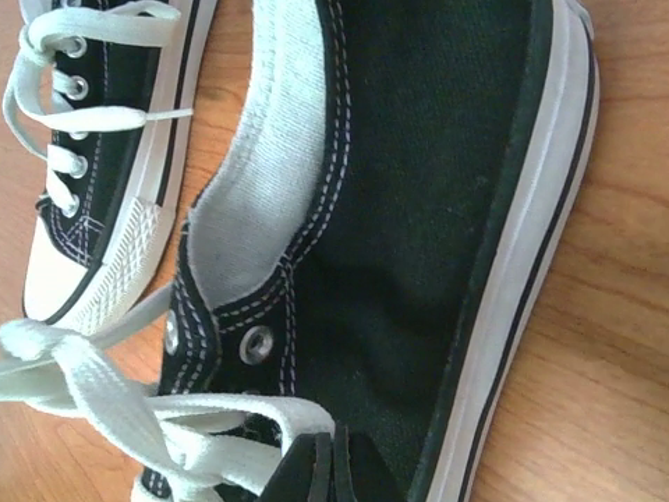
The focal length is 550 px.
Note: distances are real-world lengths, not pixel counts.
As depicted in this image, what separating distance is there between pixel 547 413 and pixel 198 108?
0.187 m

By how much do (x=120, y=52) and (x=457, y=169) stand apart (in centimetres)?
17.0

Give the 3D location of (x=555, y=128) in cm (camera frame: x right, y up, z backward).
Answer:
(4.3, 2.4, -10.8)

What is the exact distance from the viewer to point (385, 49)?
4.33 inches

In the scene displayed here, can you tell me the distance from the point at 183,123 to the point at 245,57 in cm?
4.1

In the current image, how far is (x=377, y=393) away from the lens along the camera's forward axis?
120 millimetres

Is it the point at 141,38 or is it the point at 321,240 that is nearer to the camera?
the point at 321,240

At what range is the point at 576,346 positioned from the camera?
120 millimetres

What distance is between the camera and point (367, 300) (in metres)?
0.123

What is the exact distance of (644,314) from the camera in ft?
0.365

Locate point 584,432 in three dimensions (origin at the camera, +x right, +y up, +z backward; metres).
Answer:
(0.054, -0.039, -0.116)

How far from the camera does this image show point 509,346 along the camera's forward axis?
121 millimetres

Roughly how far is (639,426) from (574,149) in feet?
0.188

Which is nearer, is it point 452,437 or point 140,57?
point 452,437

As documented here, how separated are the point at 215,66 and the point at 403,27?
0.146 meters

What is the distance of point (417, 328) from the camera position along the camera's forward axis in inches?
4.52

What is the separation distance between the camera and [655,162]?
113 millimetres

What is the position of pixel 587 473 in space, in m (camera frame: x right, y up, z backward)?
(0.054, -0.047, -0.115)

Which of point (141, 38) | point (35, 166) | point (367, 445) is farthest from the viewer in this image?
point (35, 166)

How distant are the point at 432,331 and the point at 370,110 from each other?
4.8 cm

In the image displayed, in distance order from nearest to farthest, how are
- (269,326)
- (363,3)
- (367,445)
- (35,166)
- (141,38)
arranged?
(367,445) → (363,3) → (269,326) → (141,38) → (35,166)

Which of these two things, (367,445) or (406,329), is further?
(406,329)

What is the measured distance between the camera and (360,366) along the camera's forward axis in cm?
12.4
